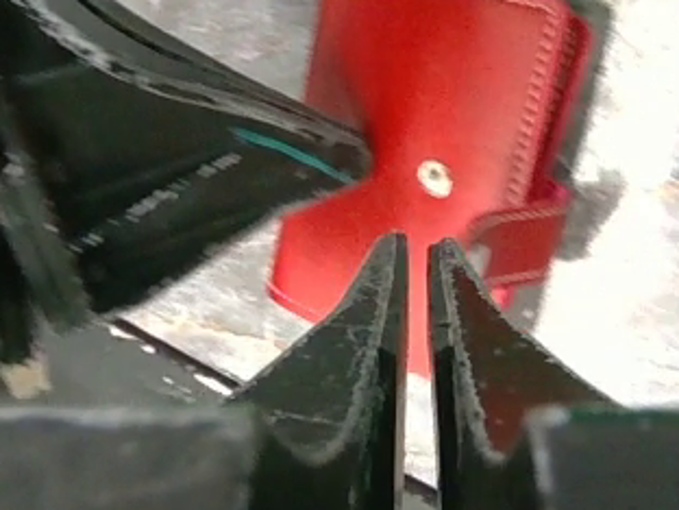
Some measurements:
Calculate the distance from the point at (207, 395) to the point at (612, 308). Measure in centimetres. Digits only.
15.6

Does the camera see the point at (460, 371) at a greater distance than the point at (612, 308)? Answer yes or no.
No.

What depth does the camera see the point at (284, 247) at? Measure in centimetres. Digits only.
25.7

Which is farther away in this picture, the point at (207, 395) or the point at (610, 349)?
point at (207, 395)

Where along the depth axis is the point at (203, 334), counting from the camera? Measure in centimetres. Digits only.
30.9

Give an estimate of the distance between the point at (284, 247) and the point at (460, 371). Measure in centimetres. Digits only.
16.9

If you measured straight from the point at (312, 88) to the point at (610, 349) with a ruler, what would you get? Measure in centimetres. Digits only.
10.7

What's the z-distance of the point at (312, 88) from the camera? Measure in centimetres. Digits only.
24.0

